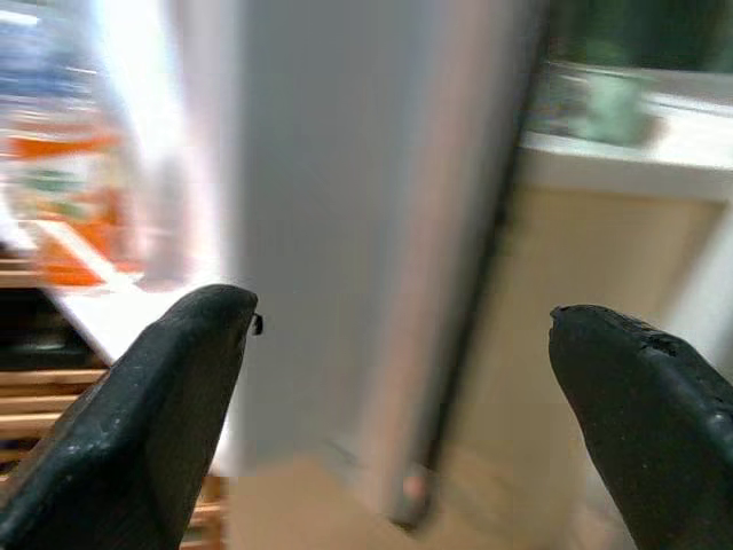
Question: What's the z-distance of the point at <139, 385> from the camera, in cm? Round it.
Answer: It's roughly 6 cm from the lens.

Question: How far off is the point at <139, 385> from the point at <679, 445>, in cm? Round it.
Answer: I'd say 7 cm.

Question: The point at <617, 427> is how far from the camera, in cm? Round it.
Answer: 8 cm, roughly.

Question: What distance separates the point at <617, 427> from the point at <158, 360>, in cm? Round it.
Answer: About 7 cm, straight-line.

